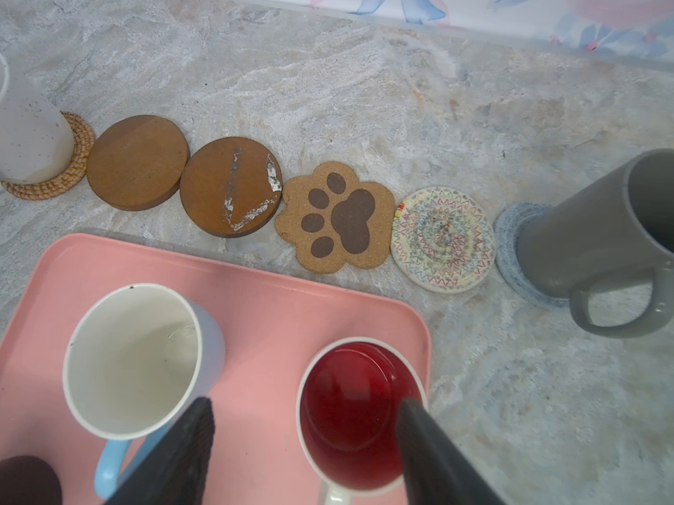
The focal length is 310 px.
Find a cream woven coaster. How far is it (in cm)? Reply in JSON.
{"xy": [440, 238], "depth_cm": 32.2}
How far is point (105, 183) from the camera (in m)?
0.336
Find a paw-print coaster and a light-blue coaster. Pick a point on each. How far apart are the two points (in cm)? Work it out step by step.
Paw-print coaster: at (336, 218), depth ≈ 33.3 cm
Light-blue coaster: at (512, 230), depth ≈ 32.4 cm
Offset in the image plane ≈ 18.6 cm
Depth offset = 33.3 - 32.4 = 0.9 cm
Total distance = sqrt(offset in the image plane^2 + depth offset^2) = sqrt(18.6^2 + 0.9^2) = 18.6 cm
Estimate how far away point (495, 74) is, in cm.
40.0
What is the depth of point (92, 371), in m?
0.200
